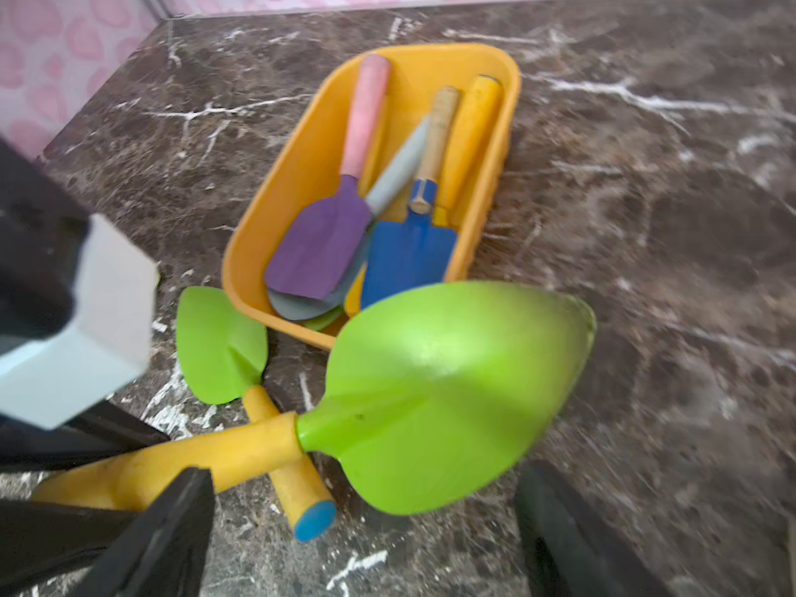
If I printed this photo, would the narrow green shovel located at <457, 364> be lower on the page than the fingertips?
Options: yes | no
no

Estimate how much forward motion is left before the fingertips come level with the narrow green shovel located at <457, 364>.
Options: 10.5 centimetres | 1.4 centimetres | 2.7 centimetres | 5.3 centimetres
5.3 centimetres

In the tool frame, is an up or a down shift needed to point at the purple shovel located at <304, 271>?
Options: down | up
down

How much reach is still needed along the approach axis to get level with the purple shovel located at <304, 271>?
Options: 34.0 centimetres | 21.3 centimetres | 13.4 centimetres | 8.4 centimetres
21.3 centimetres

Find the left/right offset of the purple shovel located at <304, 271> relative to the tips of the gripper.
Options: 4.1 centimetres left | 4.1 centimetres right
4.1 centimetres left

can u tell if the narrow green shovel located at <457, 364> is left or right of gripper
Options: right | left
right

